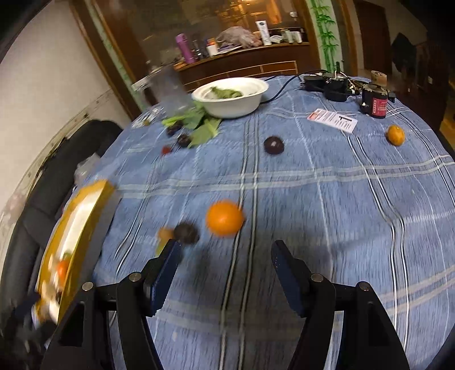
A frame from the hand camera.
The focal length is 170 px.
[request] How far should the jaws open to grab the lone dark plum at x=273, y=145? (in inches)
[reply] About 1.1 in
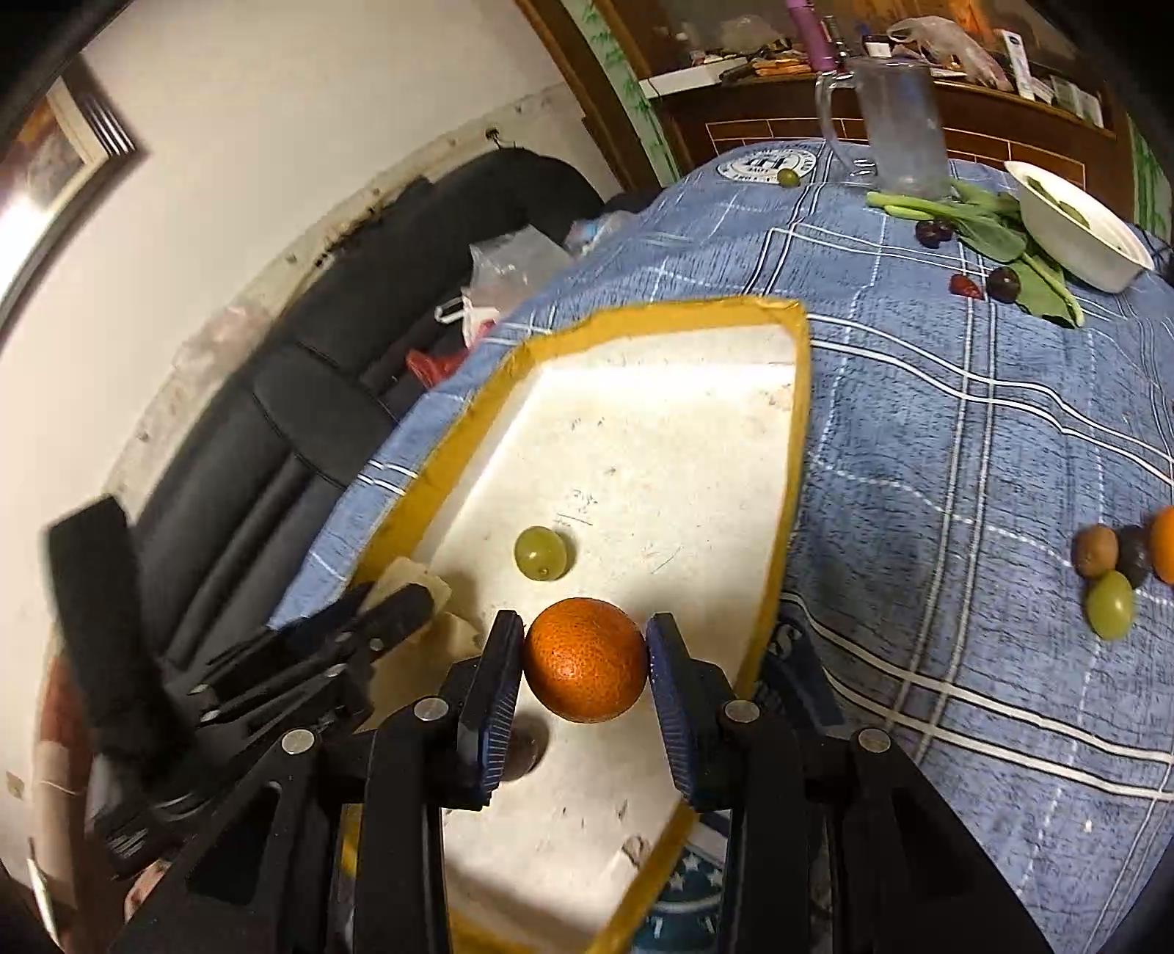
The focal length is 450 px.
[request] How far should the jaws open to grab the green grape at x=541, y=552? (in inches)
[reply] About 1.0 in
